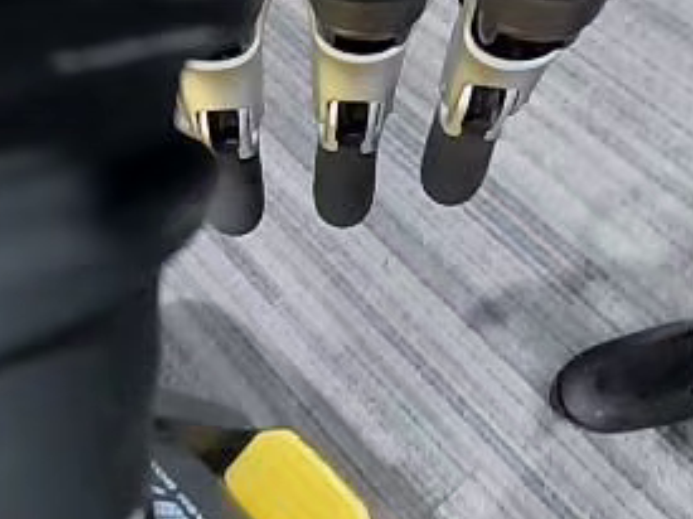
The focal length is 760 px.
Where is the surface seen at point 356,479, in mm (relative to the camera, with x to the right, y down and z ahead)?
(7, 176, 608)

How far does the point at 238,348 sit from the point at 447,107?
1.742 feet

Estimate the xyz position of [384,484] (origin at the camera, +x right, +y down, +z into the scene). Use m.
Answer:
(0.029, 0.177, 0.601)

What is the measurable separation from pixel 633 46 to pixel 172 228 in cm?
62.3

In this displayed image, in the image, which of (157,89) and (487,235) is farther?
(487,235)

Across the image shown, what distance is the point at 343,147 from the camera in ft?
0.577

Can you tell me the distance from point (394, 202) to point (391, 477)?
0.224 meters

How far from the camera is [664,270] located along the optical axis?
0.569m

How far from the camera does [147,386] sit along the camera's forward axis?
2.61 inches

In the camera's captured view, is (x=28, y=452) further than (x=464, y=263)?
No

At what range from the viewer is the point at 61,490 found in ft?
0.193

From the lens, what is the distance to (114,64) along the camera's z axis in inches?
2.04

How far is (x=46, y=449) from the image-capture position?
0.187 ft

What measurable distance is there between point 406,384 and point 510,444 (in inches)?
3.55

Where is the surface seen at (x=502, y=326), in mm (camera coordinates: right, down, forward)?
(120, 52, 597)

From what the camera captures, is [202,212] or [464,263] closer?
[202,212]

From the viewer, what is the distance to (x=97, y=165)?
0.174ft

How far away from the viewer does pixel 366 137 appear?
0.572 feet

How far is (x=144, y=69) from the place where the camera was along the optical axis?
0.054 metres

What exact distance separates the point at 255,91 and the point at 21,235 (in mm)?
93

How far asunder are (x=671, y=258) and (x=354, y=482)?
0.964ft
